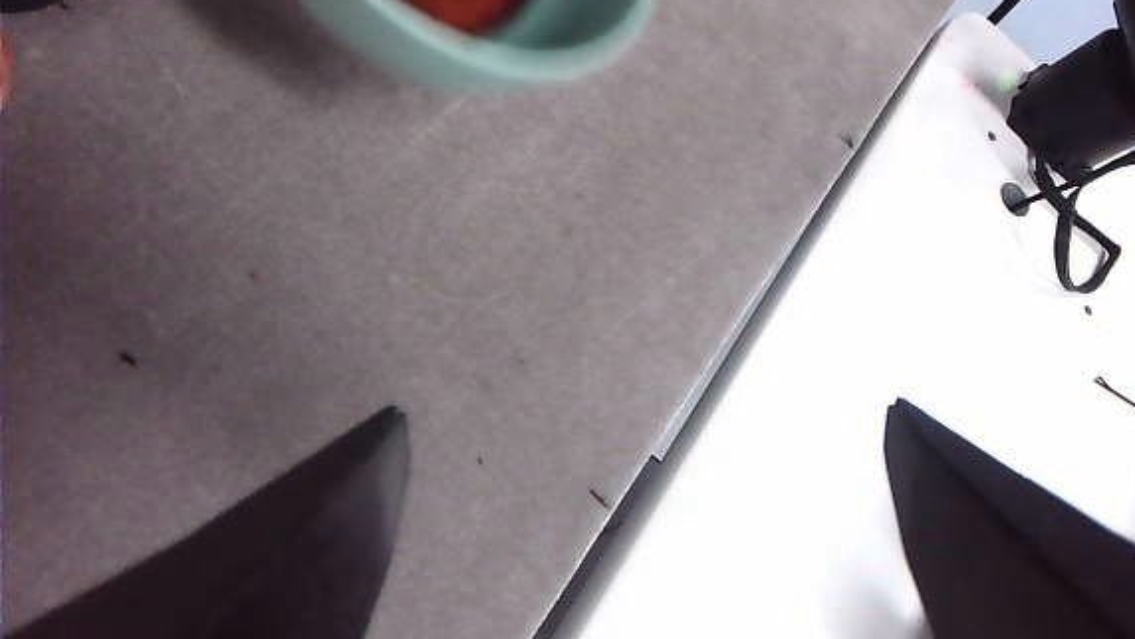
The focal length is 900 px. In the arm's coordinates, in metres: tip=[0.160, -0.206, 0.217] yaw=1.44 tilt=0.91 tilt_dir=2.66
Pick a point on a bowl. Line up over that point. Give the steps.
Bowl: at (596, 32)
Going straight down, the gripper lands at: (401, 576)
Error right in the picture: about 0.030 m
Error up in the picture: about 0.163 m
Picture right, in the arm's axes = (cos(yaw), sin(yaw)) = (cos(1.44), sin(1.44)) = (0.130, 0.991)
Picture up, in the arm's axes = (-sin(yaw), cos(yaw)) = (-0.991, 0.130)
Move = error right * picture right + error up * picture up = 0.030 * (0.130, 0.991) + 0.163 * (-0.991, 0.130) = (-0.158, 0.051) m
Target = tip + move = (0.160, -0.206) + (-0.158, 0.051) = (0.002, -0.155) m
Length of the move = sqrt((-0.158)^2 + 0.051^2) = 0.166 m
Lined up already (within 0.02 m)? 0.166 >= 0.02, so no
